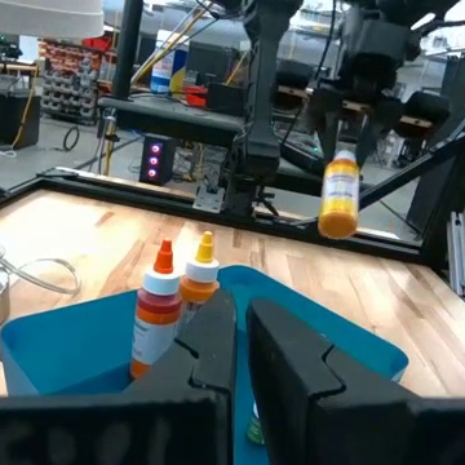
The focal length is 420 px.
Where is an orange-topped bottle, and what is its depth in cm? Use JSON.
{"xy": [159, 301], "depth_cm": 32.4}
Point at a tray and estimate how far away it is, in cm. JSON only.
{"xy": [65, 344], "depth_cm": 32.9}
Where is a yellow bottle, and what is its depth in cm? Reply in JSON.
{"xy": [337, 218], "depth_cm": 42.1}
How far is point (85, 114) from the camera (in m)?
4.74
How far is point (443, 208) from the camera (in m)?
0.89
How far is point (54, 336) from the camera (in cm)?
32.0
